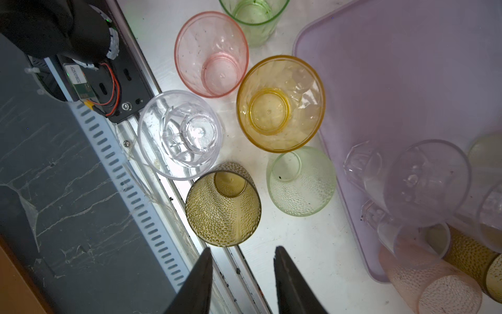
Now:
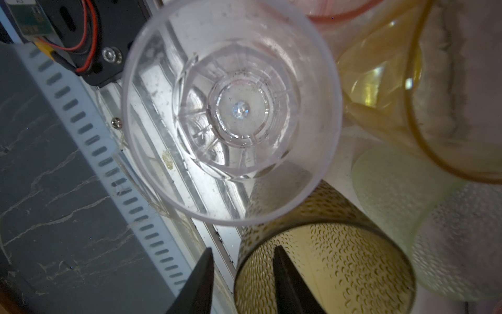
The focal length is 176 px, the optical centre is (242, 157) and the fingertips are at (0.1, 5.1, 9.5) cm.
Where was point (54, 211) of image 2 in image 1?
[78, 206]
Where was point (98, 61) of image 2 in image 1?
[118, 109]
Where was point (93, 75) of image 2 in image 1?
[115, 117]
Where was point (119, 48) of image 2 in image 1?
[130, 102]
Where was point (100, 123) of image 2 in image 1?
[116, 144]
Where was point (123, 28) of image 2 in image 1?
[133, 92]
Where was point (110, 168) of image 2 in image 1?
[120, 172]
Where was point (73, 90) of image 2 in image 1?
[101, 125]
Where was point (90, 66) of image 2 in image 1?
[113, 112]
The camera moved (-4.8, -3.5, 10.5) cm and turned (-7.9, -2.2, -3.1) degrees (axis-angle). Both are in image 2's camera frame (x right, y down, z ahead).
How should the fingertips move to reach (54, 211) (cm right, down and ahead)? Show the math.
Same point in image 1: (78, 206)
Lens distortion: small
With the camera's turn undone = (78, 206) rotated by (7.9, 2.2, 3.1) degrees = (92, 171)
Disparity in y = 171 - 211 = -40 px
Pixels from centre = 171 - 157 = 14 px
Depth = (focal length · move down - pixels from centre · move ahead) / disparity = (176 · (-3.5) - 14 · 10.5) / (-40) = (-616 - 147) / (-40) = -763 / (-40) = 19.1 cm
Right of the camera ≈ -20.5 cm
Down from the camera ≈ 5.6 cm
From the fingertips = (right, down, depth) - fingertips = (-20.5, 5.6, 19.1) - (0.1, 5.1, 9.5) = (-20.6, 0.5, 9.6) cm
Between the fingers? no
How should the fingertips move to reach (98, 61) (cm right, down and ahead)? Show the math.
Same point in image 1: (118, 109)
Lens distortion: small
With the camera's turn undone = (118, 109) rotated by (7.9, 2.2, 3.1) degrees = (125, 77)
Disparity in x = 125 - 98 = 27 px
Pixels from centre = 125 - 242 = -117 px
Depth = (focal length · move right - pixels from centre · move ahead) / disparity = (176 · (-4.8) - (-117) · 10.5) / 27 = (-844.8 - (-1228.5)) / 27 = 383.7 / 27 = 14.2 cm
Right of the camera ≈ -11.6 cm
Down from the camera ≈ -7.1 cm
From the fingertips = (right, down, depth) - fingertips = (-11.6, -7.1, 14.2) - (0.1, 5.1, 9.5) = (-11.7, -12.2, 4.7) cm
Between the fingers? no
